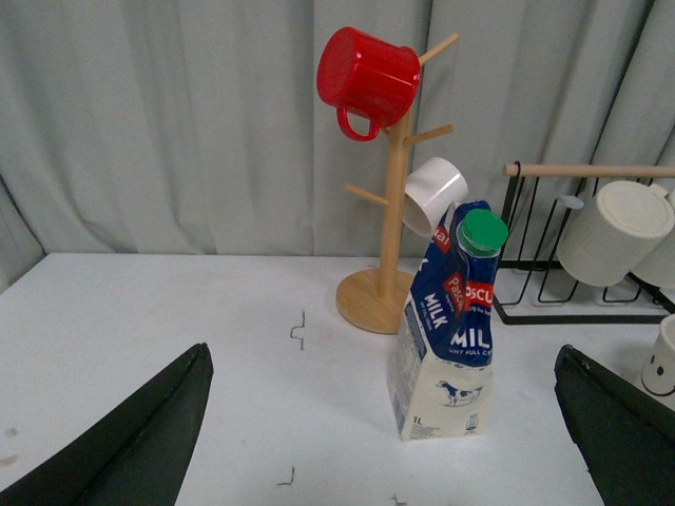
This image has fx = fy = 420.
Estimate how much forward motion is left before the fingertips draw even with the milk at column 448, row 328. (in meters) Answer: 0.167 metres
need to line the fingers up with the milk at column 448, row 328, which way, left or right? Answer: Right
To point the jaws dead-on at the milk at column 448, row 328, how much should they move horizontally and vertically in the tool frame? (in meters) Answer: Right 0.074 metres; down 0.131 metres
